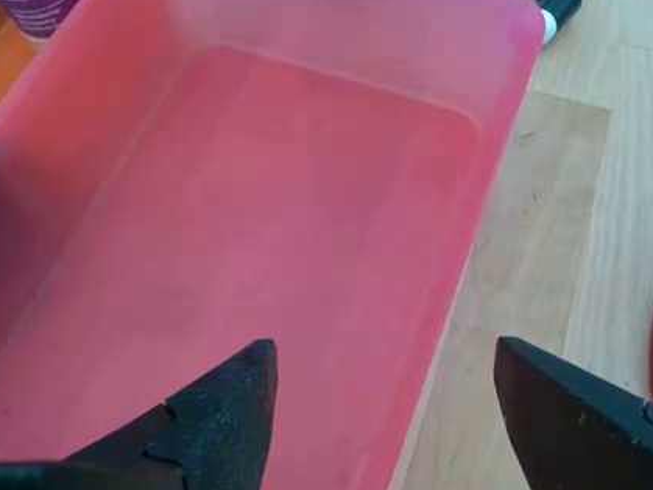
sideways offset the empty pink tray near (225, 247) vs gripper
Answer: 6.3 centimetres to the left to line up with the empty pink tray near (225, 247).
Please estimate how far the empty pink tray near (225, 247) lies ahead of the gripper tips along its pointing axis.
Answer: Roughly 13.1 centimetres.
